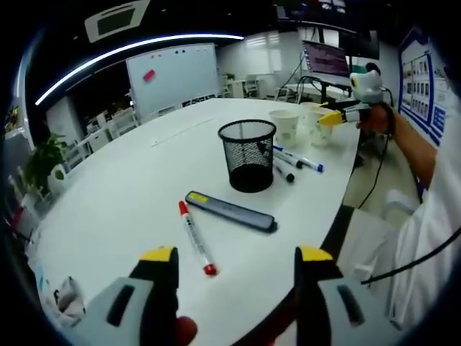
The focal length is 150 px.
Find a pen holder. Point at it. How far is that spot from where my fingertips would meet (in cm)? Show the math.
Where the fingertips would meet: pixel (232, 233), depth ≈ 12.4 cm
Pen holder: pixel (245, 156), depth ≈ 20.8 cm
Forward = object depth - fingertip depth = 20.8 - 12.4 = 8.4 cm
Right of the fingertips ≈ 1.7 cm
Down from the fingertips ≈ -7.6 cm
Straight-line distance = sqrt(forward^2 + right^2 + down^2) = sqrt(8.4^2 + 1.7^2 + (-7.6)^2) = 11.5 cm
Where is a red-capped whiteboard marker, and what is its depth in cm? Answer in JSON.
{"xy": [210, 270], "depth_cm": 14.6}
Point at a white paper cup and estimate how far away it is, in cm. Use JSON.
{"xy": [319, 132], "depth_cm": 31.6}
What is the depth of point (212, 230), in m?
0.20
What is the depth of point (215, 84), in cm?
138.4
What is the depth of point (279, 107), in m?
0.71
